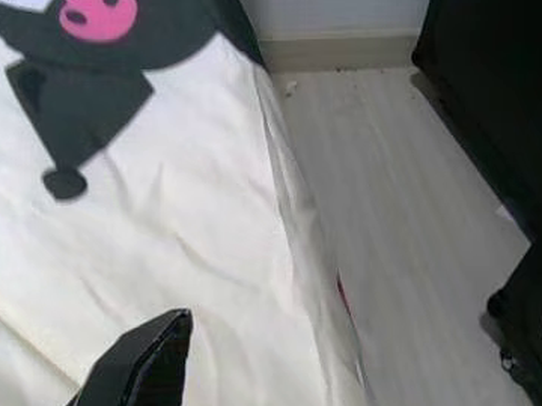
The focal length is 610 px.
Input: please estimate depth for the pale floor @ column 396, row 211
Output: It's 935mm away.
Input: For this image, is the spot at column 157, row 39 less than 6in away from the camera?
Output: Nope.
